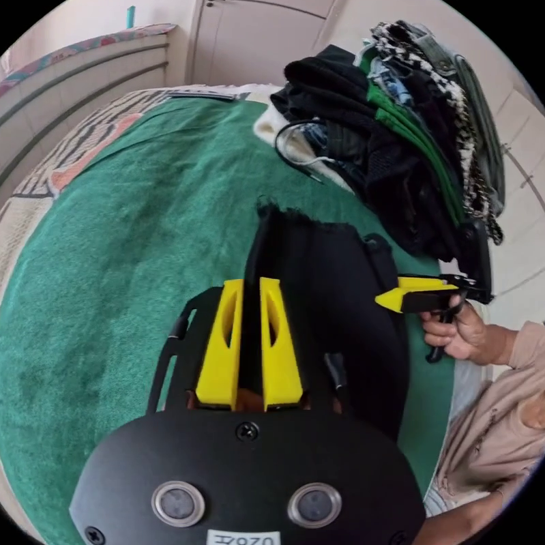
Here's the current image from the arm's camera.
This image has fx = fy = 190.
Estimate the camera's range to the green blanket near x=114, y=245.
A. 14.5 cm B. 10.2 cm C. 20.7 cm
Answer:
C
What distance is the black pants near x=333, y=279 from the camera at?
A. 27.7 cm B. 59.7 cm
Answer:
A
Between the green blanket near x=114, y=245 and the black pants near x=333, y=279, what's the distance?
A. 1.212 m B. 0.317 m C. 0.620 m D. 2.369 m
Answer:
B
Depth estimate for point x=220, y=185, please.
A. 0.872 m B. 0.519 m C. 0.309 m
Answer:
C
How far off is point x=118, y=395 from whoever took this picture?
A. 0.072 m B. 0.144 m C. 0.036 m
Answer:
B
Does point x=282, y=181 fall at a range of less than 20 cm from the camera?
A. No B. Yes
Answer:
A
